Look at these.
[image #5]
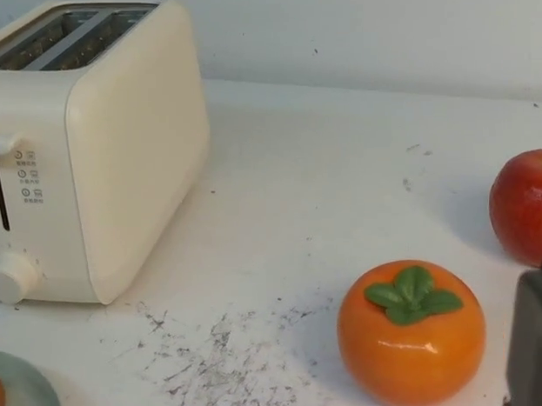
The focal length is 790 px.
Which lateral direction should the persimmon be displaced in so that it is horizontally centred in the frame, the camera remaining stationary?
left
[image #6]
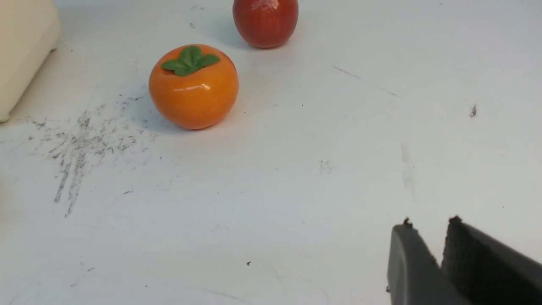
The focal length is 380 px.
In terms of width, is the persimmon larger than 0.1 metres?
no
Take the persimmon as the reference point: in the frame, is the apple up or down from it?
up
